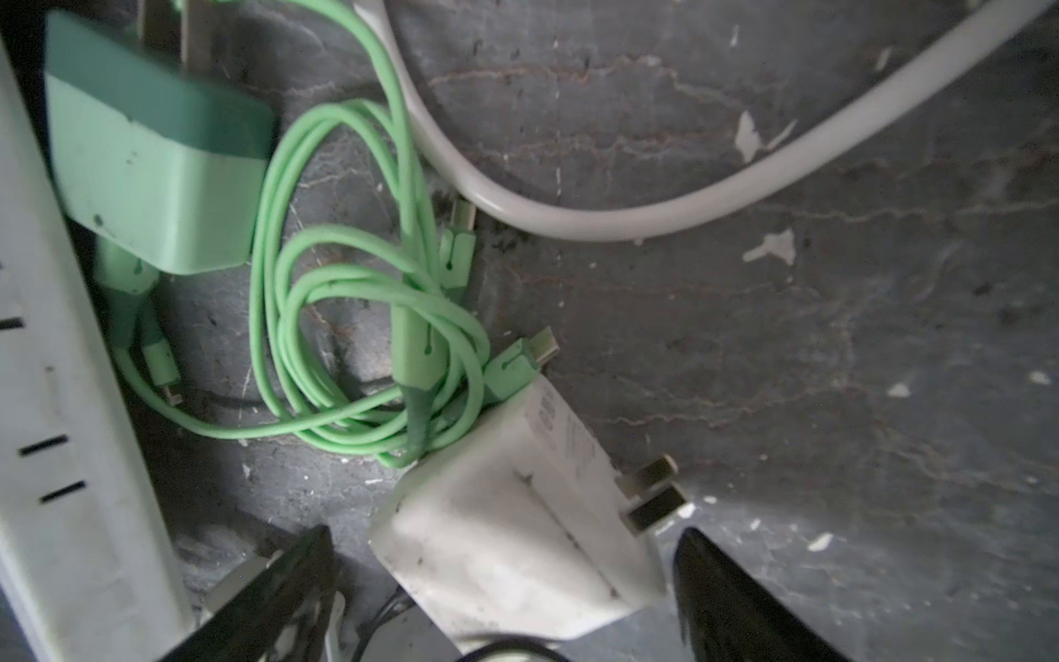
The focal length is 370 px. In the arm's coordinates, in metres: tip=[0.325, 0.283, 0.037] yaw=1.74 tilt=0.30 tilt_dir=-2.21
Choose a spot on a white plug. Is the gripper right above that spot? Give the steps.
White plug: at (516, 527)
Going straight down, the gripper lands at: (503, 543)
Offset right in the image ≈ 0.004 m
Offset up in the image ≈ 0.011 m
Image right, in the arm's axes = (cos(yaw), sin(yaw)) = (cos(1.74), sin(1.74)) = (-0.168, 0.986)
Image up, in the arm's axes = (-sin(yaw), cos(yaw)) = (-0.986, -0.168)
Move = offset right × image right + offset up × image up = 0.004 × (-0.168, 0.986) + 0.011 × (-0.986, -0.168) = (-0.012, 0.002) m
Goal = tip + move = (0.325, 0.283) + (-0.012, 0.002) = (0.313, 0.285) m
Length of the move = √((-0.012)² + 0.002²) = 0.012 m
Lined up (within 0.02 m)? 0.012 < 0.02, so yes
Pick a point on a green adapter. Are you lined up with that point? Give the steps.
Green adapter: at (149, 171)
Going straight down, the gripper lands at: (503, 543)
Offset right in the image ≈ -0.081 m
Offset up in the image ≈ 0.085 m
Image right, in the arm's axes = (cos(yaw), sin(yaw)) = (cos(1.74), sin(1.74)) = (-0.168, 0.986)
Image up, in the arm's axes = (-sin(yaw), cos(yaw)) = (-0.986, -0.168)
Move = offset right × image right + offset up × image up = -0.081 × (-0.168, 0.986) + 0.085 × (-0.986, -0.168) = (-0.070, -0.094) m
Goal = tip + move = (0.325, 0.283) + (-0.070, -0.094) = (0.255, 0.189) m
Length of the move = √((-0.070)² + (-0.094)²) = 0.117 m
Lined up (within 0.02 m)? 0.117 ≥ 0.02, so no
